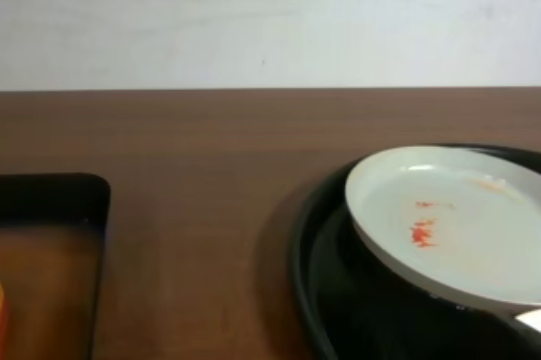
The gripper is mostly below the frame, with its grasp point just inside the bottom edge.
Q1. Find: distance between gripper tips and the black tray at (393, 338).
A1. approx 24.9 cm

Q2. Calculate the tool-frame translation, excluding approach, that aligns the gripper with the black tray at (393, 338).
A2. The gripper should go 10.3 cm right and 15.9 cm down.

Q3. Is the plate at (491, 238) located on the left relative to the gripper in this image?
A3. nope

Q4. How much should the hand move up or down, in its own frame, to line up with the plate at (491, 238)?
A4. The TCP, moving up or down in the gripper's frame to center on the plate at (491, 238), needs to go 15.3 cm down.

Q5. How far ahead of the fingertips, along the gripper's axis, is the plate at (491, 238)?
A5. 25.5 cm in the pointing direction.

